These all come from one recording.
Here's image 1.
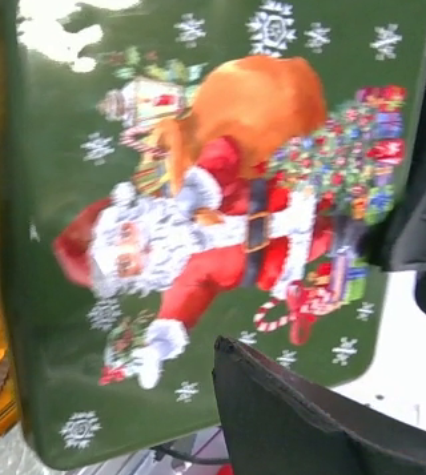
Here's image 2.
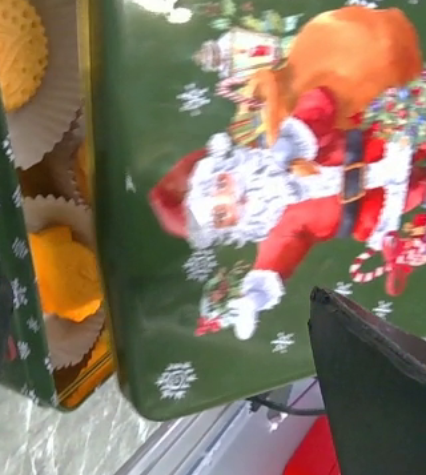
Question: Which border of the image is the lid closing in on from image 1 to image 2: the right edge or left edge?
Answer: right edge

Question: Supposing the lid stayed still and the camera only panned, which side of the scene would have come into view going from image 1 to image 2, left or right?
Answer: left

